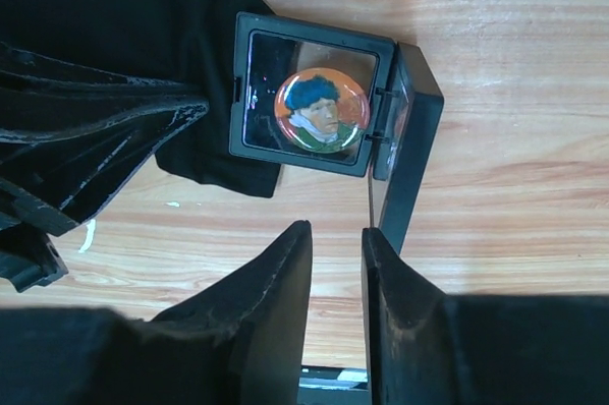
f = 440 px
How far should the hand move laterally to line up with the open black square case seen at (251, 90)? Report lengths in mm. 40 mm to the left
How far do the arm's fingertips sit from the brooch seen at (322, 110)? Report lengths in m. about 0.069 m
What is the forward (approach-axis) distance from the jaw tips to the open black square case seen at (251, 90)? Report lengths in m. about 0.076 m
